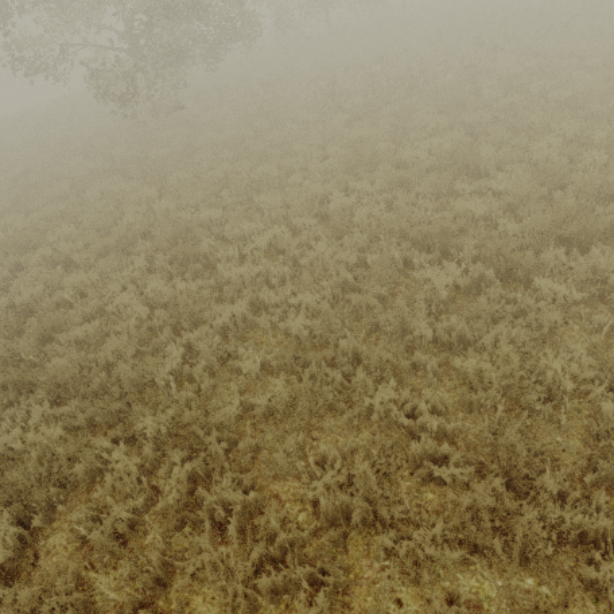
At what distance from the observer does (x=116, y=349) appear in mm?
6191

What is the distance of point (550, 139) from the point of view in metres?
8.34

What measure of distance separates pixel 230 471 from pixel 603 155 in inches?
315

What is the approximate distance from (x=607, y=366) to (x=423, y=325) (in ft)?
6.07

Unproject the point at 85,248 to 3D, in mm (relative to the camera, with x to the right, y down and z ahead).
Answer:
(-4904, -1307, 9133)

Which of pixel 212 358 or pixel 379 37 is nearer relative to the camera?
pixel 212 358

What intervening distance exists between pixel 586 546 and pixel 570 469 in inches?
26.3

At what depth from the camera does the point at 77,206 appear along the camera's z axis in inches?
449

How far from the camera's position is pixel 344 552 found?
3.98 m

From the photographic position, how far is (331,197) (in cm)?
870

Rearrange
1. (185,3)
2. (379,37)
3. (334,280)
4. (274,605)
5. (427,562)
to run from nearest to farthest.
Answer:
(427,562) < (274,605) < (334,280) < (185,3) < (379,37)

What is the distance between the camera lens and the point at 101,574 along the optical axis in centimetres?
405

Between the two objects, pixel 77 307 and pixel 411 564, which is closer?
pixel 411 564

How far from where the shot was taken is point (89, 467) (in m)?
4.89

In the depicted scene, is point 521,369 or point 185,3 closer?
point 521,369

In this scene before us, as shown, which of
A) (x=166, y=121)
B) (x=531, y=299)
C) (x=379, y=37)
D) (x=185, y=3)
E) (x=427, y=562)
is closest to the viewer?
(x=427, y=562)

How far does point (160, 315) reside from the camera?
675 centimetres

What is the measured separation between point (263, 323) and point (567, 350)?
12.1 feet

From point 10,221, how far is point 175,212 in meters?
5.33

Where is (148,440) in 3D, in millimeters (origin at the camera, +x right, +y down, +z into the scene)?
(-1881, 1567, 5095)

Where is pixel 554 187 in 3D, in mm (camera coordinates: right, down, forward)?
(4302, -2115, 7726)

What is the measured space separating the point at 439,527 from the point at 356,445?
1.43m

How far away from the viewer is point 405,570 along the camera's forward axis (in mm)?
3538
